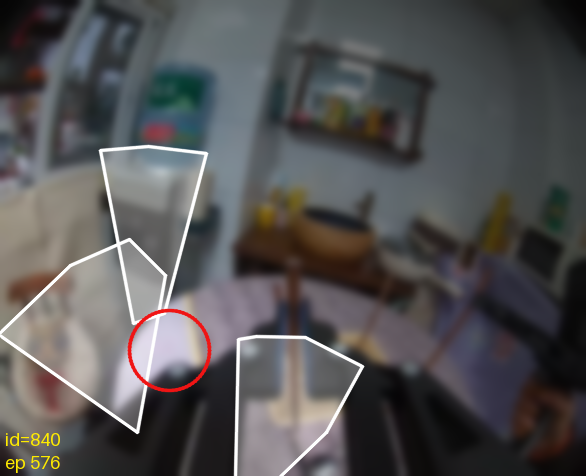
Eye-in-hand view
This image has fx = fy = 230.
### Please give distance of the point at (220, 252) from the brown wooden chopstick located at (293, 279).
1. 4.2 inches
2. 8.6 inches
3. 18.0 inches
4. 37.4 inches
4.

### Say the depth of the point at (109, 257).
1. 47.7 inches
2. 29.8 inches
2.

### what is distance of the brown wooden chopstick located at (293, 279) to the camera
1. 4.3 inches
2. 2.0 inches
1.

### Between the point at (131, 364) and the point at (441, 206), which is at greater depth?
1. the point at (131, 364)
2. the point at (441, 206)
2.

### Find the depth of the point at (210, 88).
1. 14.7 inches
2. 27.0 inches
2.

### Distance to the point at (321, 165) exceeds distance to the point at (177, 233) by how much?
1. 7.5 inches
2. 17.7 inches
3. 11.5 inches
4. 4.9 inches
2.

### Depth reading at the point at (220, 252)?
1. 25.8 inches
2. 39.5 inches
2.

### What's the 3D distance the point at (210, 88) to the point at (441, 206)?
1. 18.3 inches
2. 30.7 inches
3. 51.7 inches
3.

